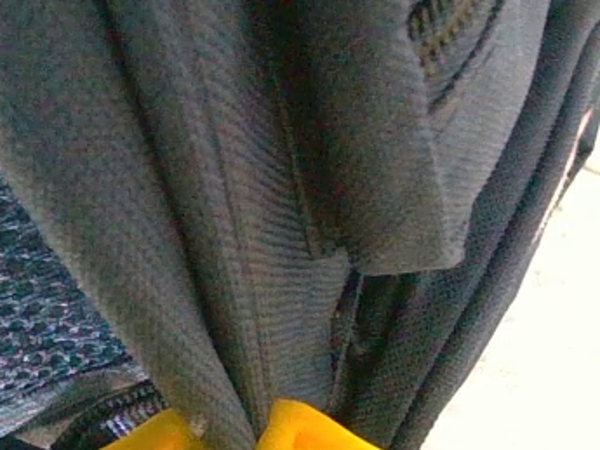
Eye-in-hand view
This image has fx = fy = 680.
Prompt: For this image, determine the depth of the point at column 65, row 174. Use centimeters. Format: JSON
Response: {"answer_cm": 5.9}

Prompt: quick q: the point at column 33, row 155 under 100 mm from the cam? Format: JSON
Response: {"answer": true}

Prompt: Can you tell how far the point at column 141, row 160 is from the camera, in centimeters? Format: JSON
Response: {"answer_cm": 6.5}

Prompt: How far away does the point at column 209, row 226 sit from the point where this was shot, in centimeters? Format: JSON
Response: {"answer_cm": 7.2}

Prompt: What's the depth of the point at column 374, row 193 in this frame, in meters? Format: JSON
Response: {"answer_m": 0.091}

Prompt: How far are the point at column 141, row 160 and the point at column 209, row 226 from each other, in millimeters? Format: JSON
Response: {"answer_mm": 11}

